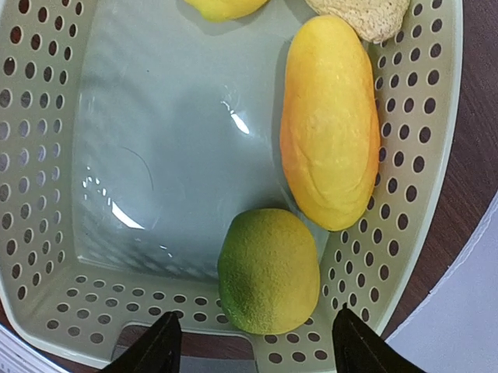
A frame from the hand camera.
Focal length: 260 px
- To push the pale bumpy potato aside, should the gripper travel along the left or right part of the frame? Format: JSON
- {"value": "right"}
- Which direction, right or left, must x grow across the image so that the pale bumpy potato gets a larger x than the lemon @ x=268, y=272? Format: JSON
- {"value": "right"}
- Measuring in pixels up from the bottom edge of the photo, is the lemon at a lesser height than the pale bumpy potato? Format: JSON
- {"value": "yes"}
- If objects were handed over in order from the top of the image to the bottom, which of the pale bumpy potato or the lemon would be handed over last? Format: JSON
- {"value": "the lemon"}
